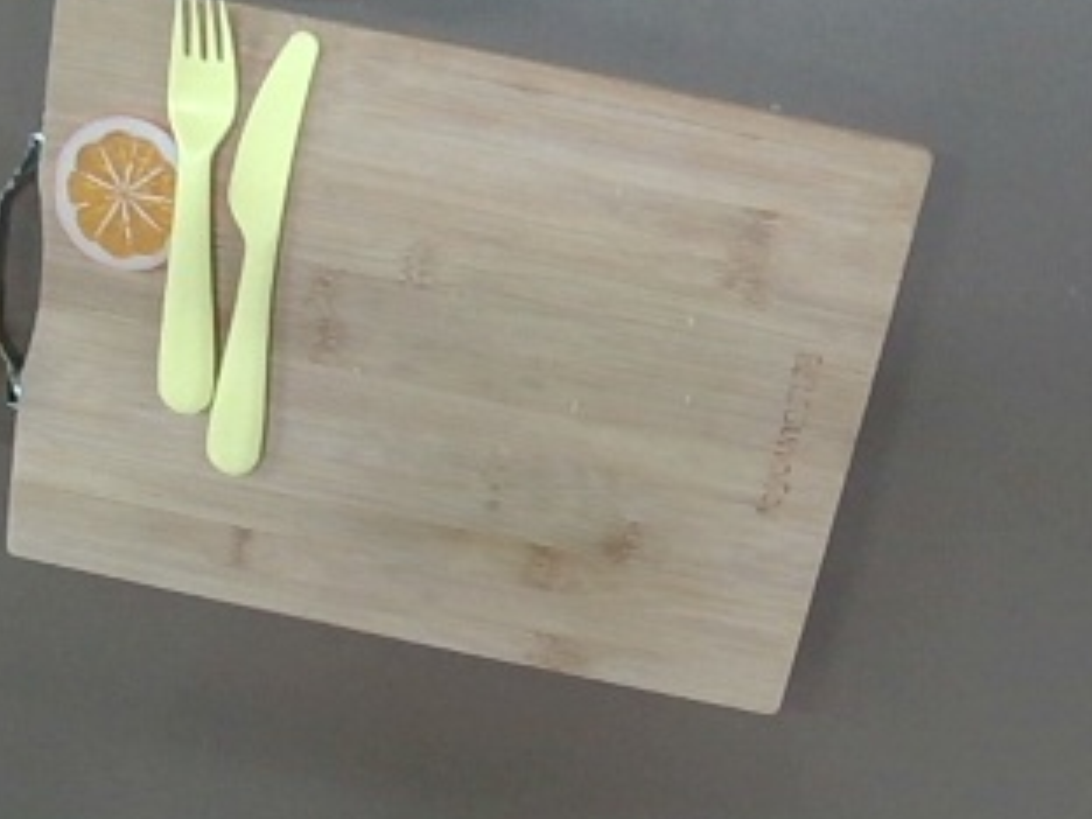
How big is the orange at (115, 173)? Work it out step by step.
Real size ~ 5.4 cm
Edges: (115, 120), (115, 264)
Apparent size = 264 - 120 = 144 px
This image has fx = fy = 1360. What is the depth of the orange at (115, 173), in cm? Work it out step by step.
Depth = focal length * real size / apparent size = 1360 * 5.4 / 144 = 51.0 cm
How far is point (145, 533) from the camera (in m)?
0.557
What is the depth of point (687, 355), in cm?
52.6
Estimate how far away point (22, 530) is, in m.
0.559
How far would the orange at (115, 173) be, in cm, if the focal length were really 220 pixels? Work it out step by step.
Depth = focal length * real size / apparent size = 220 * 5.4 / 144 = 8.2 cm
